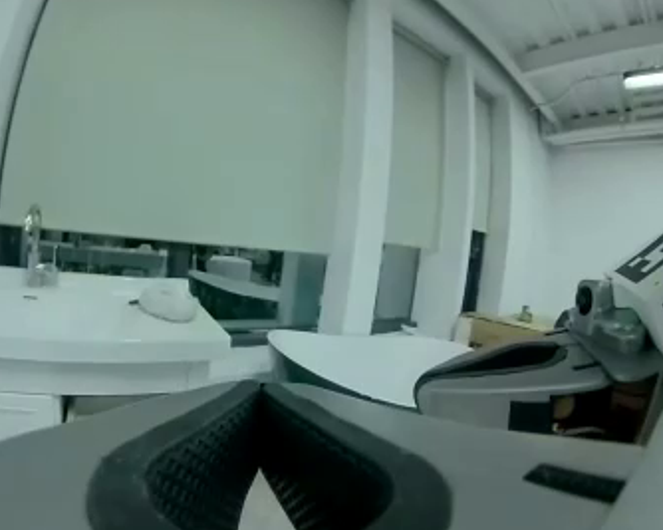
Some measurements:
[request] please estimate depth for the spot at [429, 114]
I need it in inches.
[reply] ~88.7 in.
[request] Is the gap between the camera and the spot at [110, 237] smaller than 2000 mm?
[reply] Yes.
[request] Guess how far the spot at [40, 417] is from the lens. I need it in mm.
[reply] ~411 mm.
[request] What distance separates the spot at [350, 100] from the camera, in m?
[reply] ~1.636 m.
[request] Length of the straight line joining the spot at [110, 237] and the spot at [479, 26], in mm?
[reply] ~3090 mm.
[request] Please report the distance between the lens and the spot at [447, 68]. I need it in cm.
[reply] ~233.5 cm.
